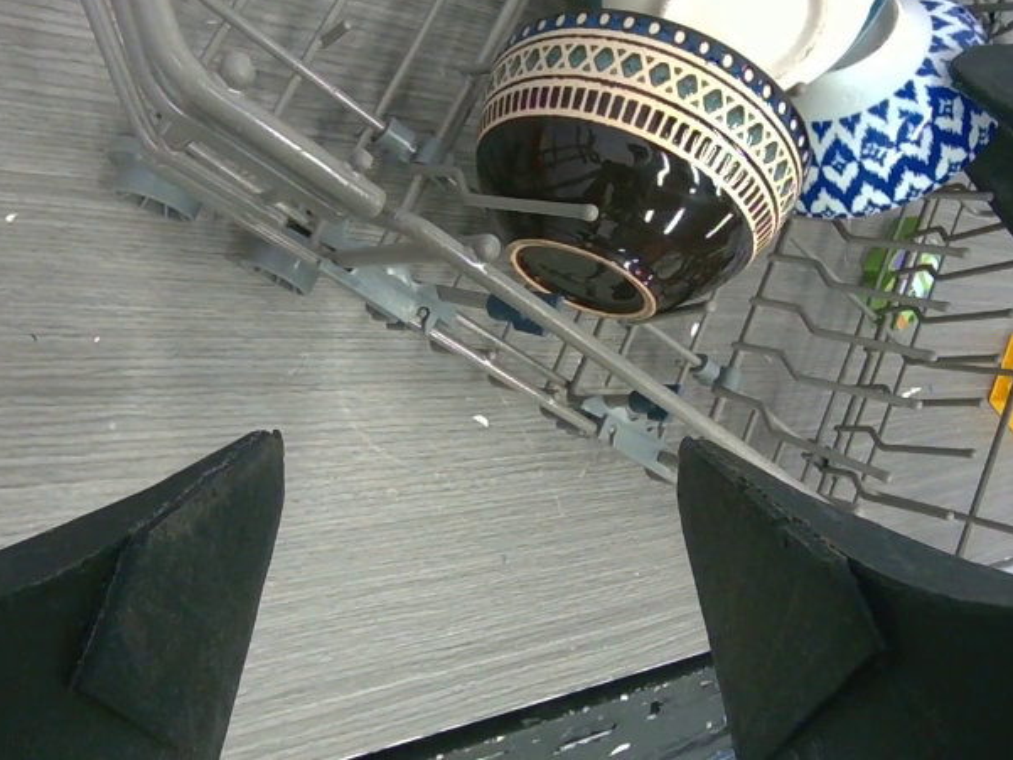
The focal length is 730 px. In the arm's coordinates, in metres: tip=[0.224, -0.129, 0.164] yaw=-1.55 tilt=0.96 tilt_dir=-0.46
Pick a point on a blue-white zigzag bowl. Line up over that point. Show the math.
Blue-white zigzag bowl: pixel (899, 128)
Spot straight below the gripper: (261, 386)
Error right in the picture ≈ 0.228 m
Error up in the picture ≈ 0.104 m
Picture right, in the arm's axes = (cos(yaw), sin(yaw)) = (cos(-1.55), sin(-1.55)) = (0.021, -1.000)
Picture up, in the arm's axes = (-sin(yaw), cos(yaw)) = (1.000, 0.021)
Move = error right * picture right + error up * picture up = 0.228 * (0.021, -1.000) + 0.104 * (1.000, 0.021) = (0.109, -0.226) m
Target = tip + move = (0.224, -0.129) + (0.109, -0.226) = (0.333, -0.355) m
Distance to move = sqrt(0.109^2 + (-0.226)^2) = 0.251 m
Already lined up (within 0.02 m)? 0.251 >= 0.02, so no
